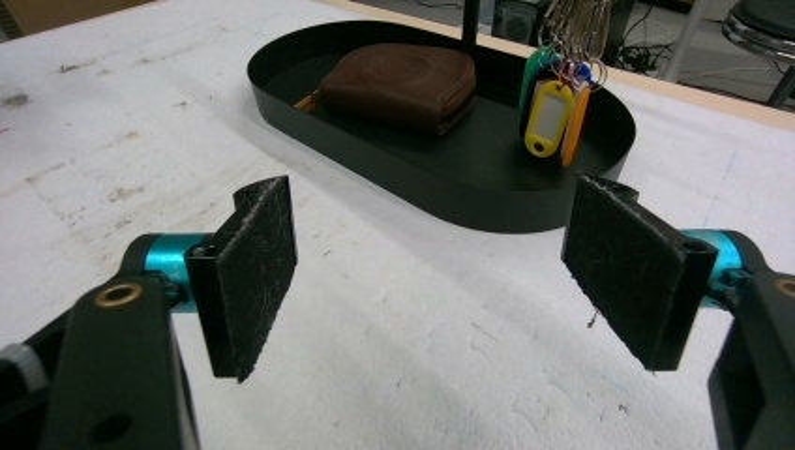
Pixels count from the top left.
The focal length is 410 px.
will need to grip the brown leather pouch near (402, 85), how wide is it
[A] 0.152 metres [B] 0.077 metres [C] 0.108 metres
[C] 0.108 metres
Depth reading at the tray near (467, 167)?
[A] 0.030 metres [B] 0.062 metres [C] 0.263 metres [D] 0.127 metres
[C] 0.263 metres
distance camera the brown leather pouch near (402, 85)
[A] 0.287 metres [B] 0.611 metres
[A] 0.287 metres
